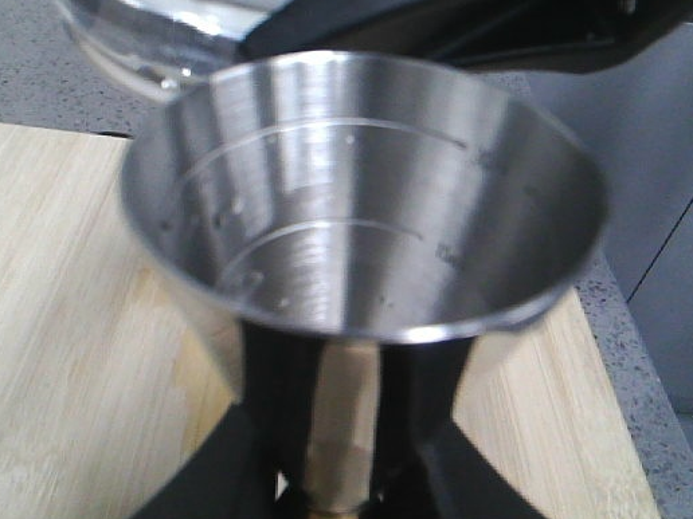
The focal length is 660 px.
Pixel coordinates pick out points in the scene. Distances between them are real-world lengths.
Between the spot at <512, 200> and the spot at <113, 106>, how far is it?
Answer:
28.2 centimeters
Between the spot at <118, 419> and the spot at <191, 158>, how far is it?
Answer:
12.5 centimeters
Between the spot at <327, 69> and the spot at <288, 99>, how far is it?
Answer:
0.7 centimeters
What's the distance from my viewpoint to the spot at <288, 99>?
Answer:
8.9 centimeters
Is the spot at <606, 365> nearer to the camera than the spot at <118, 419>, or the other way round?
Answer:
the spot at <118, 419>
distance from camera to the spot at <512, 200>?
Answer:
8.8 centimeters
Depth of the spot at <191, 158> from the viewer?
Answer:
8.5 centimeters
